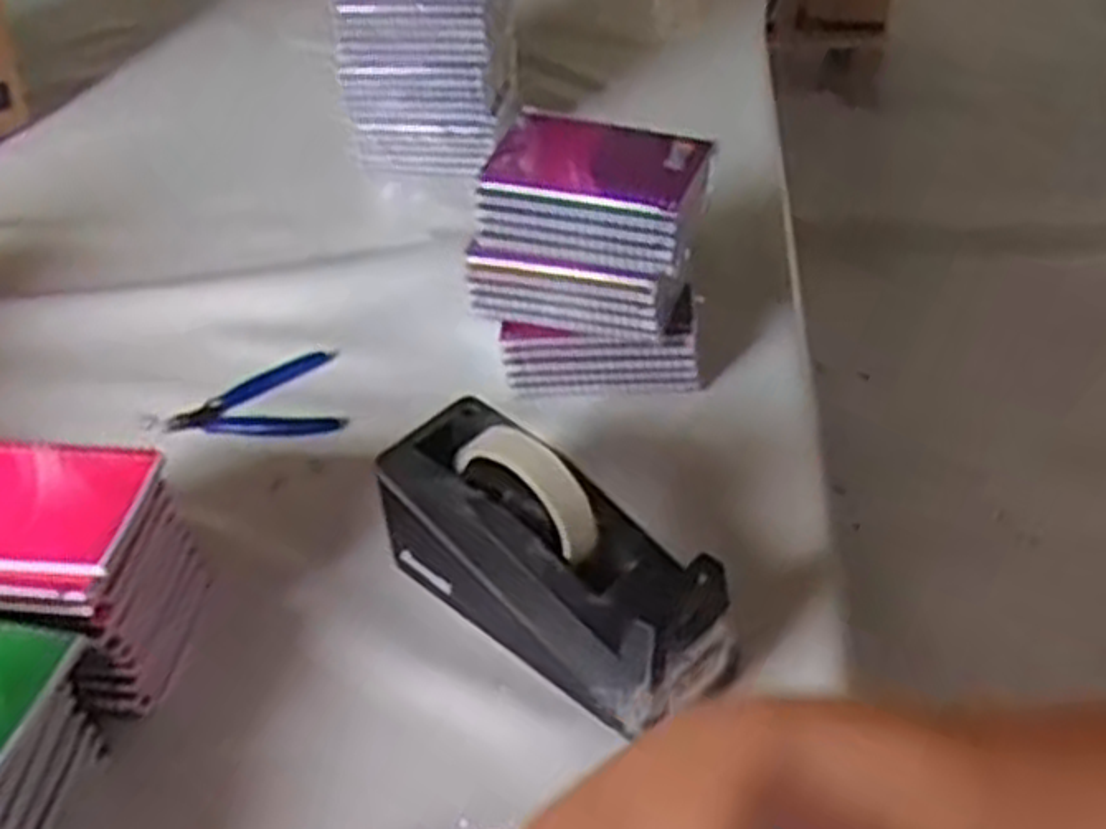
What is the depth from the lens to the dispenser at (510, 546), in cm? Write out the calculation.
Edges: (395, 443), (717, 684)
True size parallel to the image plane ≈ 21.8 cm
Apparent size = sqrt((717 - 395)^2 + (684 - 443)^2) = 402 px
Focal length ≈ 1120 px
Distance from the camera = focal length * true size / apparent size = 1120 * 21.8 / 402 = 60.7 cm
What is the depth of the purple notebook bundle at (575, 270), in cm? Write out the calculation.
Edges: (578, 117), (578, 394)
True size parallel to the image plane ≈ 18.8 cm
Apparent size = 394 - 117 = 277 px
Distance from the camera = focal length * true size / apparent size = 1120 * 18.8 / 277 = 76.0 cm
